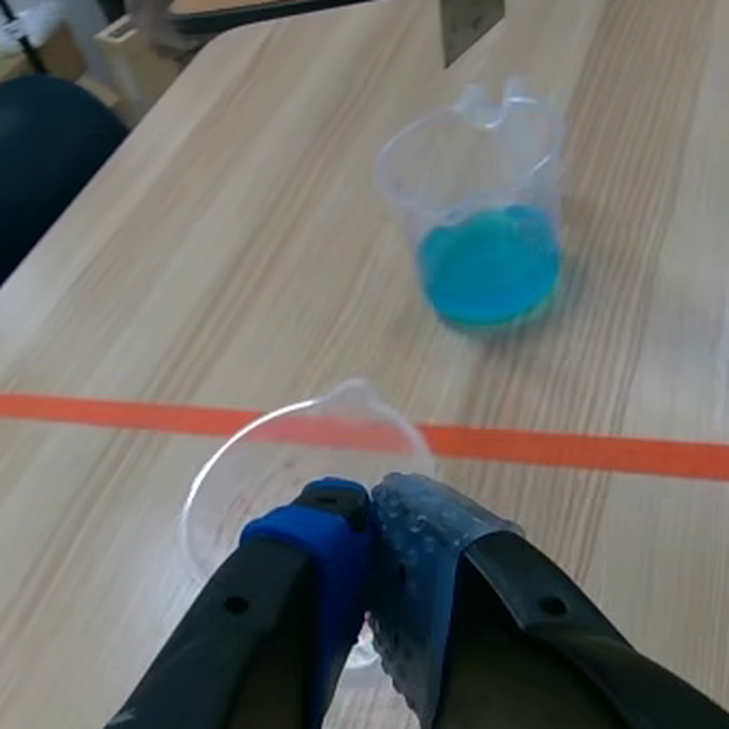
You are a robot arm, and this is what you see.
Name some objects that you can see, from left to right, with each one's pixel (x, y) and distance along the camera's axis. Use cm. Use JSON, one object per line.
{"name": "clear plastic beaker", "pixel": [350, 432], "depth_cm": 32.7}
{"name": "clear plastic beaker", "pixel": [471, 184], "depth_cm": 47.0}

